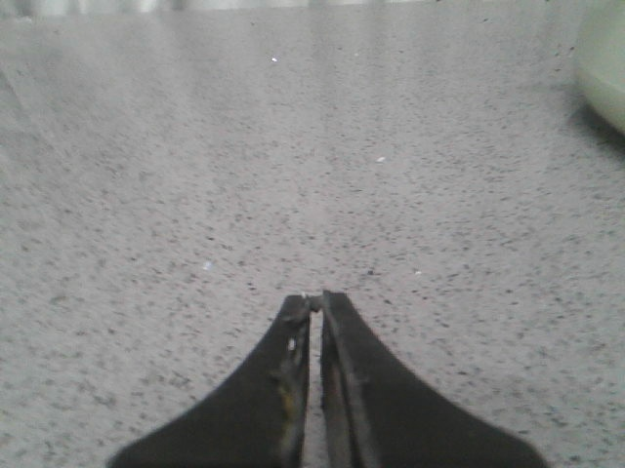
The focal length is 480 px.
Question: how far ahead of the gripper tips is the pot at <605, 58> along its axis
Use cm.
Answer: About 16.0 cm.

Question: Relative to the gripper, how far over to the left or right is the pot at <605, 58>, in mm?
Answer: 152 mm right.

